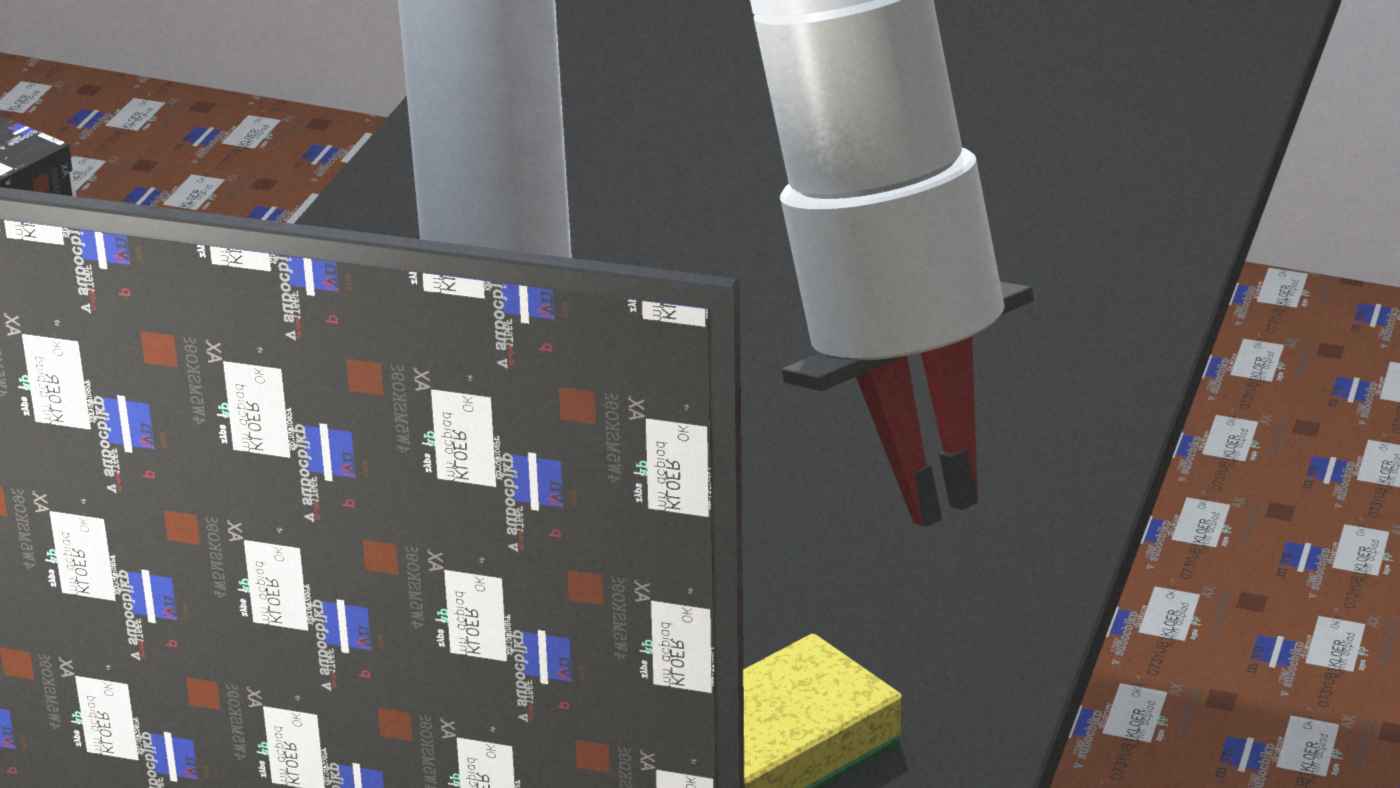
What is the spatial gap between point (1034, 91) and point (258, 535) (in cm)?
115.5

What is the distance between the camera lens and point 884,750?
1.608m

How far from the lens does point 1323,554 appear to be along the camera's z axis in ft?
10.994

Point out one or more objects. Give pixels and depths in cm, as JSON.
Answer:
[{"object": "sponge", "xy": [814, 717], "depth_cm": 158.2}]

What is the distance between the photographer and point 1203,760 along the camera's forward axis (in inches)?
120.76

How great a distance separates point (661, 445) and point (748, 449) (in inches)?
29.41

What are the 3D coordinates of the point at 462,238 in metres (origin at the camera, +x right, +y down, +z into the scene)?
(-0.103, -0.067, 1.357)

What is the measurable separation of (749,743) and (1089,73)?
2.716 ft

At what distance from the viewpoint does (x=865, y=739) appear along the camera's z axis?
159.3 cm

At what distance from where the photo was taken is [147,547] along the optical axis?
1.189 metres

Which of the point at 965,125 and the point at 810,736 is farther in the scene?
the point at 965,125

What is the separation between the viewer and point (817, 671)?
1.614 meters

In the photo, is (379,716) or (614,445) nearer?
(614,445)

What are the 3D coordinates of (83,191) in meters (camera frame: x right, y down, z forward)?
(-0.797, -0.262, 4.062)

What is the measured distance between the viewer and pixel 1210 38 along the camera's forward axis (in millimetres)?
2287

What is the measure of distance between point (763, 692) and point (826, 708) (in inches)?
1.35

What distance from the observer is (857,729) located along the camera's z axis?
1.585 meters

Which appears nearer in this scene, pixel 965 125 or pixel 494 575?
pixel 494 575
